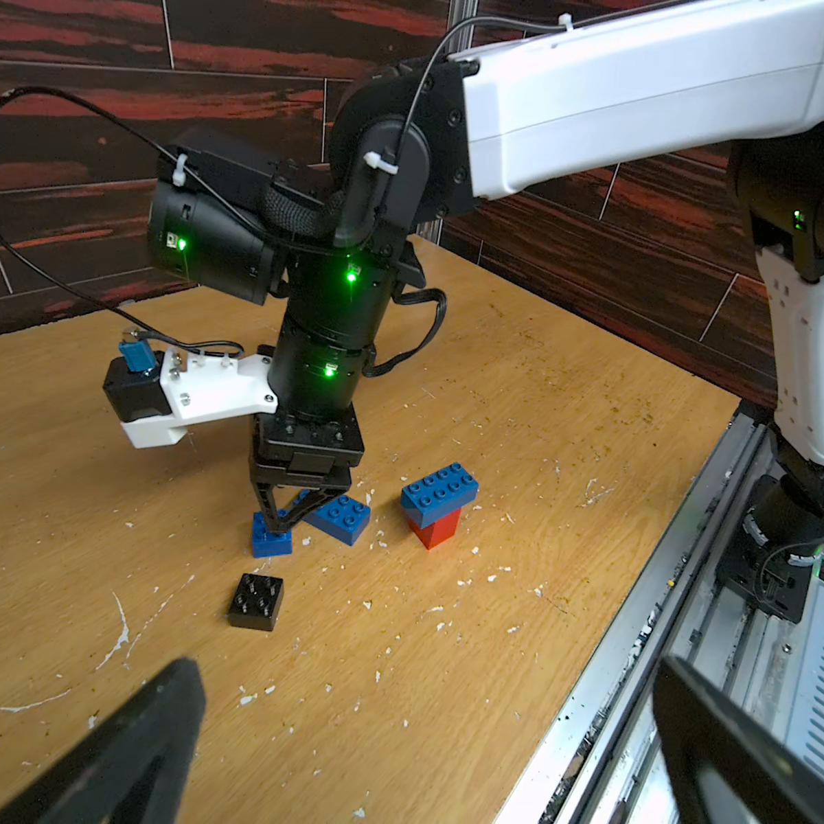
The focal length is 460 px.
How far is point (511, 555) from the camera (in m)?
0.432
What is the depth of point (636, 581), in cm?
43.2
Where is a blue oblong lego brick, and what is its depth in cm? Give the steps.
Position in the image: (439, 493)
Edges: (406, 512), (472, 475)
Span in the image = √((472 − 406)² + (512 − 475)²) = 76 px
Real span ≈ 6.8 cm
Distance = focal length × real span / span in the image = 460 × 6.8 / 76 = 41.2 cm
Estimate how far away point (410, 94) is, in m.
0.195
